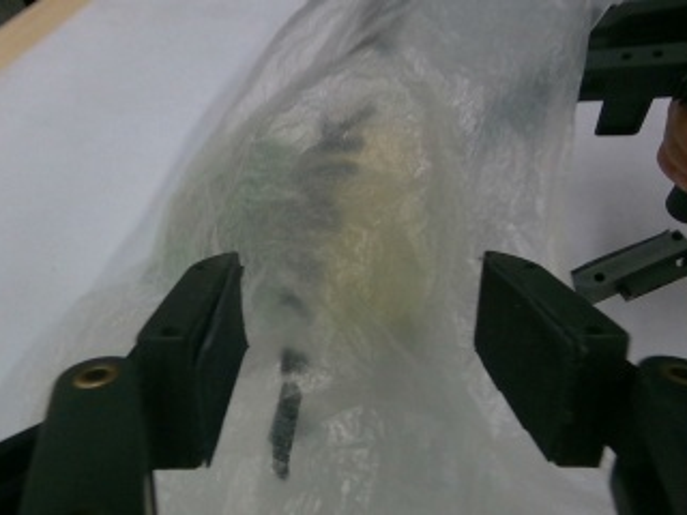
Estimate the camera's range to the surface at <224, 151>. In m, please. Roughly 0.296 metres.
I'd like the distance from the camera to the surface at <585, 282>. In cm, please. It's 16.5 centimetres away.
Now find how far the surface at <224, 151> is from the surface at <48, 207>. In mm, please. The distance is about 111 millimetres.
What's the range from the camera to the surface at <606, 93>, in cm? 19.5 centimetres from the camera.
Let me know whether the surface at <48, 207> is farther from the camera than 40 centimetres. No.
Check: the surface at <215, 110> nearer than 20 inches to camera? Yes.
